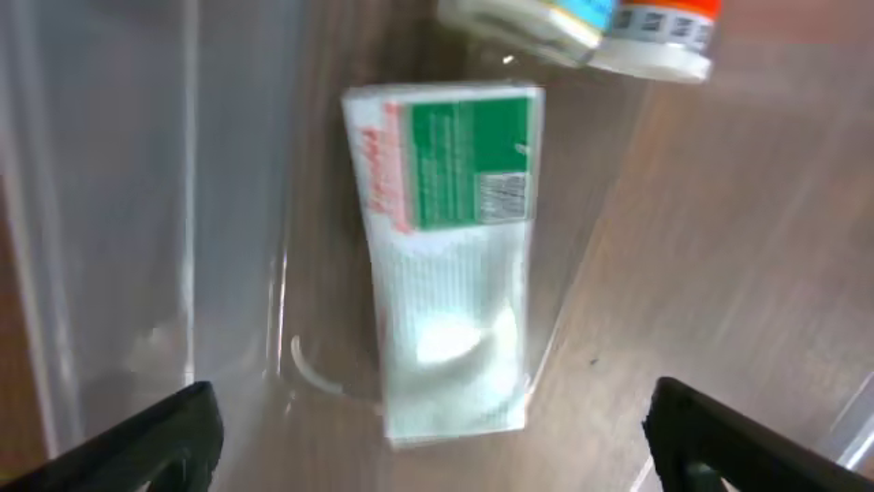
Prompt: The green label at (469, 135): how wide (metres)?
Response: 0.032 metres.

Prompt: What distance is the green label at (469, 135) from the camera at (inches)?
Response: 4.6 inches.

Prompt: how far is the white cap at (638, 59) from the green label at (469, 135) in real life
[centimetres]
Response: 4.7 centimetres.

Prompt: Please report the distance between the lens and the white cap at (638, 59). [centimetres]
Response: 11.2 centimetres.

